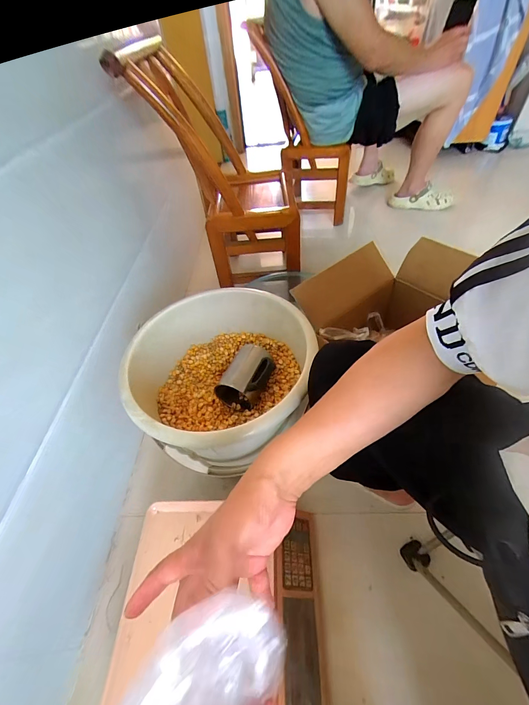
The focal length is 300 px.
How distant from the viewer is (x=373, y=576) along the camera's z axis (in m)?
0.565

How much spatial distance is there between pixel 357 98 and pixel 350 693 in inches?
62.58

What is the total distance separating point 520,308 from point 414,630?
591mm

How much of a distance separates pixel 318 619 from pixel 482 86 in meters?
2.201

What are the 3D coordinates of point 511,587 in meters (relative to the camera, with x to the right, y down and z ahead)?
(0.218, 0.208, 0.266)

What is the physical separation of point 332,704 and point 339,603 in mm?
128

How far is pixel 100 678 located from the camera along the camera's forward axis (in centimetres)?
51.1

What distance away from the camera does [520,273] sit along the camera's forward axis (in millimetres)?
223

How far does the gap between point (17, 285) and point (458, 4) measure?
1.931 metres

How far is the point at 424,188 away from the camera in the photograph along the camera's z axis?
1.357 meters

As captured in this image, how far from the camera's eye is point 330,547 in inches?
23.47

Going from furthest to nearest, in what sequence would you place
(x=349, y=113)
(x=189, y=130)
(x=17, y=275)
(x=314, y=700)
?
(x=17, y=275)
(x=349, y=113)
(x=189, y=130)
(x=314, y=700)

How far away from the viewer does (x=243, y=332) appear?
0.704 m

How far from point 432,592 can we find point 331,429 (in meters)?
0.495

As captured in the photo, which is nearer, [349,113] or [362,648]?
[362,648]

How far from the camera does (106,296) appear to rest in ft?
4.474

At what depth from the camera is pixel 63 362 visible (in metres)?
1.409

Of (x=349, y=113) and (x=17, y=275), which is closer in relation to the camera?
(x=349, y=113)

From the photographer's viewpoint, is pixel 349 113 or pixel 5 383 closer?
pixel 349 113

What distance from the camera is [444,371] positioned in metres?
0.293

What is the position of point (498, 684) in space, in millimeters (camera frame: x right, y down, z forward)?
(349, 496, 450)

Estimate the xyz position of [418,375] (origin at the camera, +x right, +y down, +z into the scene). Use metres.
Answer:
(0.148, 0.022, 0.289)

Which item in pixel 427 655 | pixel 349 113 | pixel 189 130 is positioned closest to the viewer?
pixel 427 655
